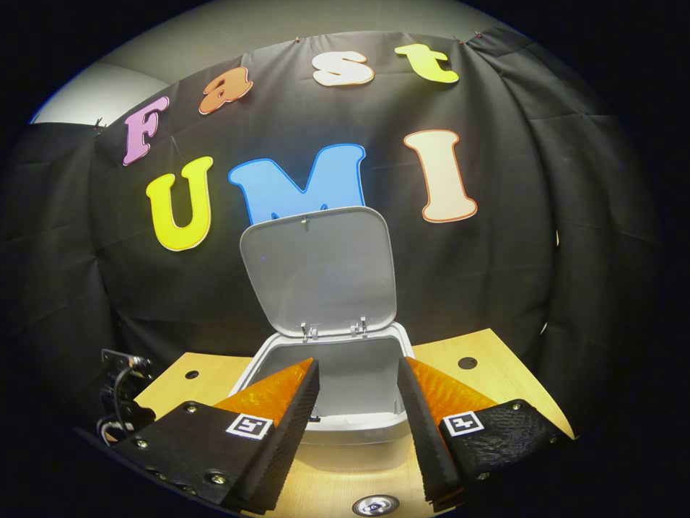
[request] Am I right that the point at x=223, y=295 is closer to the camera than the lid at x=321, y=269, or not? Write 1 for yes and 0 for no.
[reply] 0
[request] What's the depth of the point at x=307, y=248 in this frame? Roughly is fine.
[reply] 27 cm
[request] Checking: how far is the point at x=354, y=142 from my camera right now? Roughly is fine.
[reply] 51 cm
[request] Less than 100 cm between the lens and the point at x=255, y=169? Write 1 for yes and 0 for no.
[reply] 1
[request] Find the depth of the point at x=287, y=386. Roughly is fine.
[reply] 11 cm
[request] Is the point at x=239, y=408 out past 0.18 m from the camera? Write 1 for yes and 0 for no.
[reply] 0
